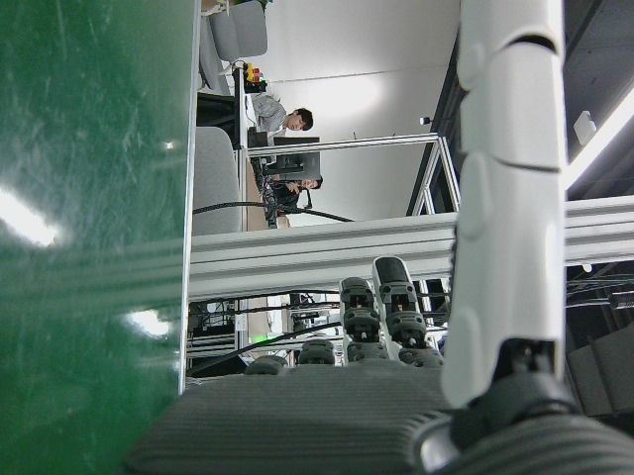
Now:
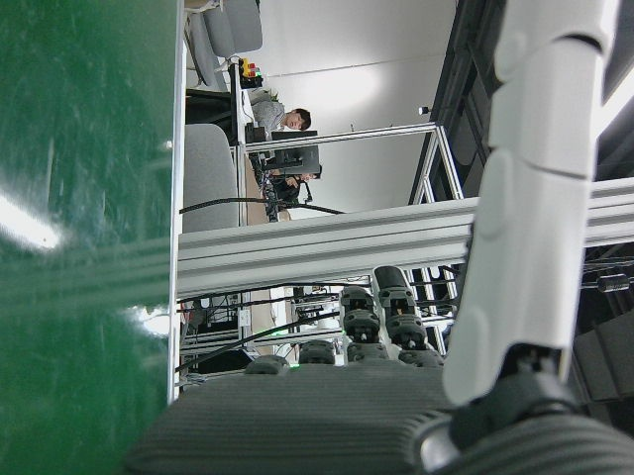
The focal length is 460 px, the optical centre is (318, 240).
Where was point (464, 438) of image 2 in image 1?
on the gripper
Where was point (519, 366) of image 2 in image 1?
on the gripper
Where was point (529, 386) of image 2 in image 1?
on the gripper
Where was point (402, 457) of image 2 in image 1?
on the gripper
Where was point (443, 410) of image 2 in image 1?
on the gripper
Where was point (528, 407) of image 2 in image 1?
on the gripper
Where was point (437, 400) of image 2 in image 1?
on the gripper
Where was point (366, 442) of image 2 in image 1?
on the gripper
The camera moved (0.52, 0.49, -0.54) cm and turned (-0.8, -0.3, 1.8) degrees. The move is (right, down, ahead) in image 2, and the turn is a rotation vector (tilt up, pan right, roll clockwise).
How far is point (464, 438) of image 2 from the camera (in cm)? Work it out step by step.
In image 1: it moves with the camera, so can't triangulate
Depth by eye ≈ 10.0 cm
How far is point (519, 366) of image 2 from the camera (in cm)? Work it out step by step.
In image 1: it moves with the camera, so can't triangulate
Depth by eye ≈ 10.2 cm
